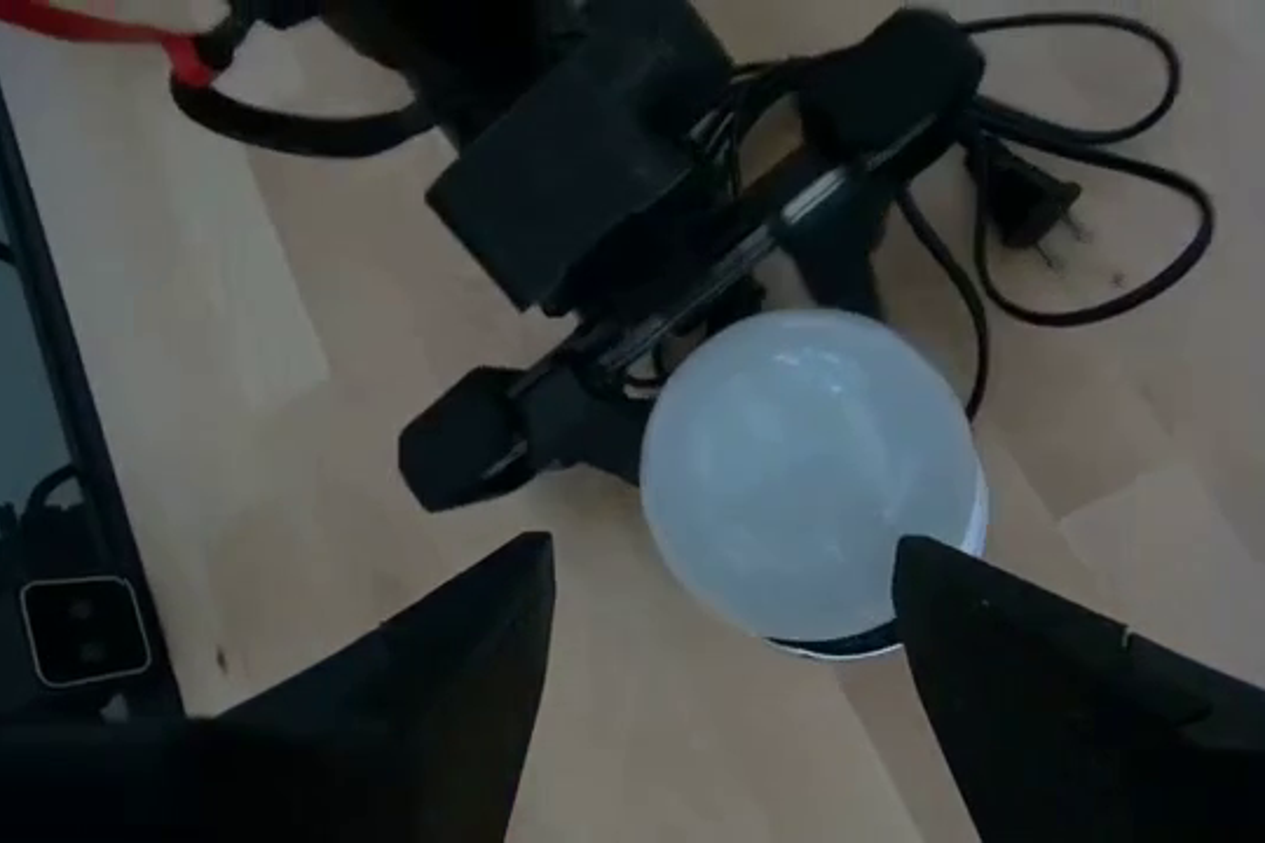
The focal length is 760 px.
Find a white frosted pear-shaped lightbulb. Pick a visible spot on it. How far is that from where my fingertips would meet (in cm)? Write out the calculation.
Where the fingertips would meet: at (726, 554), depth ~ 10.9 cm
White frosted pear-shaped lightbulb: at (814, 464), depth ~ 13.4 cm
Forward = object depth - fingertip depth = 13.4 - 10.9 = 2.5 cm
Right of the fingertips ~ 1.8 cm
Down from the fingertips ~ -1.1 cm
Straight-line distance = sqrt(forward**2 + right**2 + down**2) = sqrt(2.5**2 + 1.8**2 + (-1.1)**2) = 3.3 cm
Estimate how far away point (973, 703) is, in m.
0.084
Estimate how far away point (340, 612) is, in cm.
30.4
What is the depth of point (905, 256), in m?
0.268
